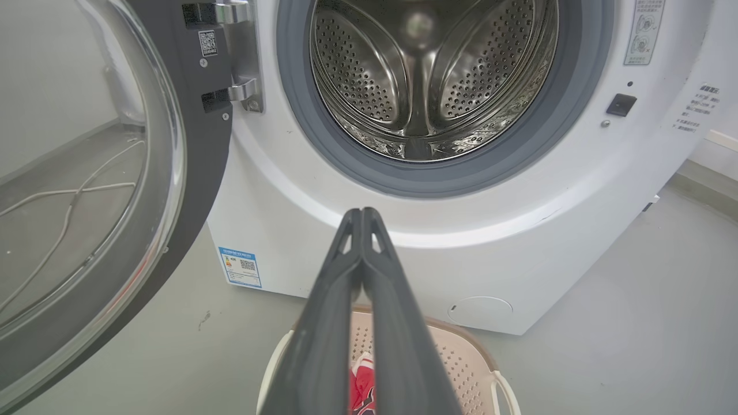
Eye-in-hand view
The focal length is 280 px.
Taking point (x=535, y=287) as the closer one, how much farther is point (x=403, y=82), in centimeters? -> 21.5
How far is point (x=360, y=25) from where the picture was taken, in centimeters? -> 61.2
is point (x=651, y=303) further away than 31 cm from cam
True or false? -> true
For my depth test, please say which of point (x=422, y=274) and point (x=425, y=45) is the farther object. -> point (x=425, y=45)
Q: distance between point (x=360, y=25) and point (x=637, y=347), in centimeters? -> 92.8
Looking at this photo, what's the depth of point (x=637, y=347), in centimeters? -> 58.7
